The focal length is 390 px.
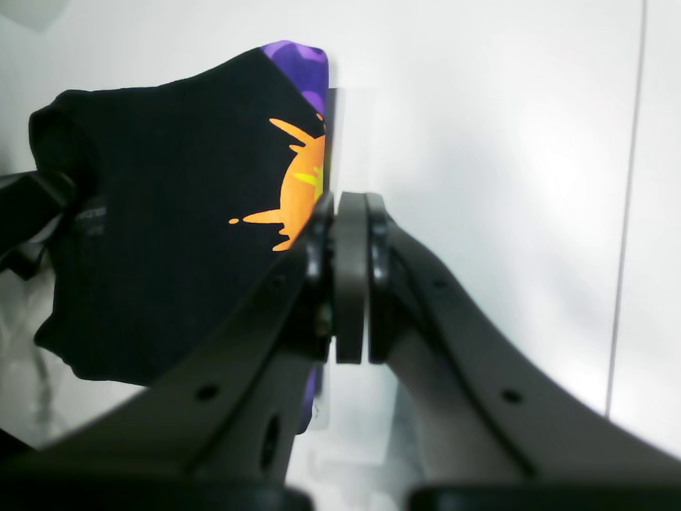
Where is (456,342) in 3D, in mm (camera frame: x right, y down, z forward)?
(20, 15, 68)

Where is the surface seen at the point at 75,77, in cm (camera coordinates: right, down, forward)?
(-23.2, -15.7, 34.9)

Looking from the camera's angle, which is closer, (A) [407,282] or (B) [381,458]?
(A) [407,282]

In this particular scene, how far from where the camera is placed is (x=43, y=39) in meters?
0.377

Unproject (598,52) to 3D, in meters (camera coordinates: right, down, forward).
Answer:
(0.118, -0.093, 0.172)

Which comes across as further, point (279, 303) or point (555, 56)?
point (555, 56)

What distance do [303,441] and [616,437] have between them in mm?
207

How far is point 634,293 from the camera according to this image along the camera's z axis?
16.2cm

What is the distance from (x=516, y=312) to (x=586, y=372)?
38 mm

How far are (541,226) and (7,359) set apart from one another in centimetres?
46.4

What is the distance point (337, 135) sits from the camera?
9.09 inches

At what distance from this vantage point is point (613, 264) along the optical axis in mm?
166

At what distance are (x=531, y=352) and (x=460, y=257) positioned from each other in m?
0.056

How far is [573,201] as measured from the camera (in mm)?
174

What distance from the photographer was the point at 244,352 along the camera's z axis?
68 millimetres

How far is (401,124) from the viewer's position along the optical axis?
0.213 meters

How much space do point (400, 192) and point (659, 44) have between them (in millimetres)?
131

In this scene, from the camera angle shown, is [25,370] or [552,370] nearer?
[552,370]

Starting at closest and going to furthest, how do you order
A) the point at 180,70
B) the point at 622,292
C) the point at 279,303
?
the point at 279,303 → the point at 622,292 → the point at 180,70

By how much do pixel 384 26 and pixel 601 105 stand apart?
0.402ft

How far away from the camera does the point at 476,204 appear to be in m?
0.193

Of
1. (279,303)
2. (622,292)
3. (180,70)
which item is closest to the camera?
(279,303)

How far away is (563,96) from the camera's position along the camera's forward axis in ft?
0.583
